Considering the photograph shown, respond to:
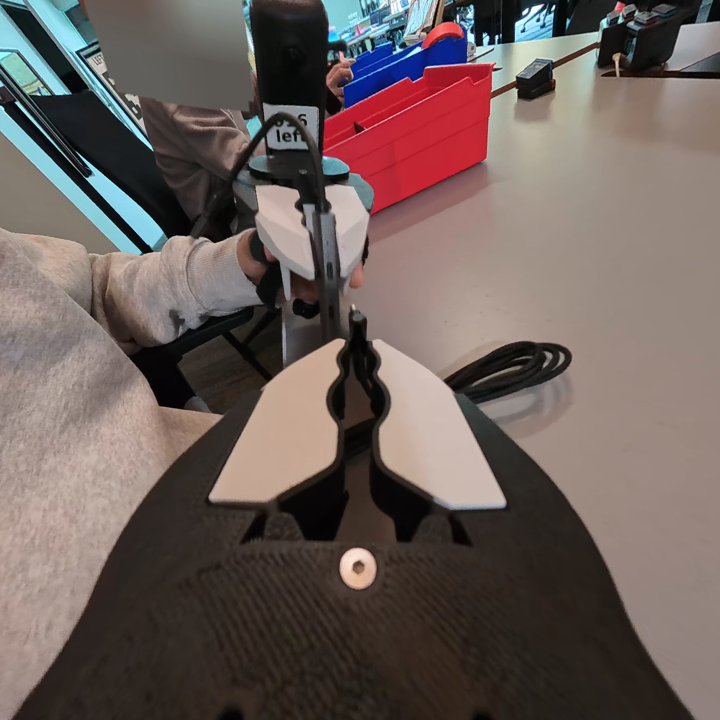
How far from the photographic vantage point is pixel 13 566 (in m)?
0.140

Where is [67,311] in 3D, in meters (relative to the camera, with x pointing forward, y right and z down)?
(0.247, -0.239, -0.040)

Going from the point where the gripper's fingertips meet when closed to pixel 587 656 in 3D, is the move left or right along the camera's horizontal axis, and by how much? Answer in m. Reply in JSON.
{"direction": "right", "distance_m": 0.032}

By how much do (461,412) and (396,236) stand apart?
347mm

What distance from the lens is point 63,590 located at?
0.140 metres

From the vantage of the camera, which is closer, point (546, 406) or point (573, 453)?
point (573, 453)

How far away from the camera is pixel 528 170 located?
0.379 m

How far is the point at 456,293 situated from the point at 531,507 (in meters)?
0.241

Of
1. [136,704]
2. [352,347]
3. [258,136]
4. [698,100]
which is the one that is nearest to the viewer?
[136,704]

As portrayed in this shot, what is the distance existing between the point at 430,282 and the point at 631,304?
156mm

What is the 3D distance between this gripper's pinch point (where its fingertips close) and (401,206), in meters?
0.372

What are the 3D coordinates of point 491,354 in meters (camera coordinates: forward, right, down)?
(0.210, 0.091, -0.004)

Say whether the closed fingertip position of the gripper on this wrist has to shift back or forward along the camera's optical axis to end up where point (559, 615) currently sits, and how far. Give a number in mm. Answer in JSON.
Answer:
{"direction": "back", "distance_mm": 100}

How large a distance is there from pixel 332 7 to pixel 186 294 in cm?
666.2

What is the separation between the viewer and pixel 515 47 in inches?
32.50

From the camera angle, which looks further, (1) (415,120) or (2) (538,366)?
(1) (415,120)

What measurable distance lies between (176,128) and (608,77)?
38.47 inches

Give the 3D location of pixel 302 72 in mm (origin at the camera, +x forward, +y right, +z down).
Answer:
(193, -37, -183)

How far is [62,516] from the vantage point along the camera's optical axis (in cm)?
16.3

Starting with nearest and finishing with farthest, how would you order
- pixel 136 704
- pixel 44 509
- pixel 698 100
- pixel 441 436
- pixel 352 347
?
1. pixel 136 704
2. pixel 441 436
3. pixel 352 347
4. pixel 44 509
5. pixel 698 100

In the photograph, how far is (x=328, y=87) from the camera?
932 mm

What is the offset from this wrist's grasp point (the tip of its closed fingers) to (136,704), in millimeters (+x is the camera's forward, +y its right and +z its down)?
(-108, -27, 50)

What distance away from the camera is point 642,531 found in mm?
135

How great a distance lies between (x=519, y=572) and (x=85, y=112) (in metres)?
1.491

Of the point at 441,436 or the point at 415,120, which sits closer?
the point at 441,436

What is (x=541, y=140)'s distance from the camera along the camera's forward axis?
41.9 cm

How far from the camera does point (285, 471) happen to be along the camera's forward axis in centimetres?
7.1
